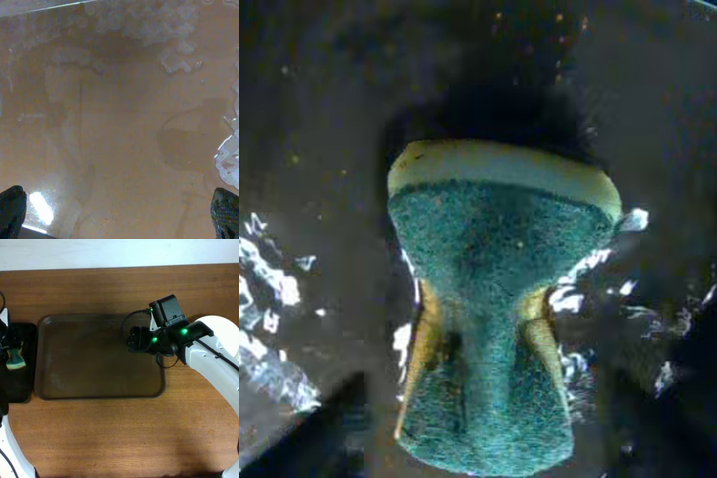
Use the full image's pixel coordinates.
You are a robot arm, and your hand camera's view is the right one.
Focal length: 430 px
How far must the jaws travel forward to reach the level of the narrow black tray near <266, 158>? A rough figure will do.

About 5 centimetres.

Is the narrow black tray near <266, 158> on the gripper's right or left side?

Left.

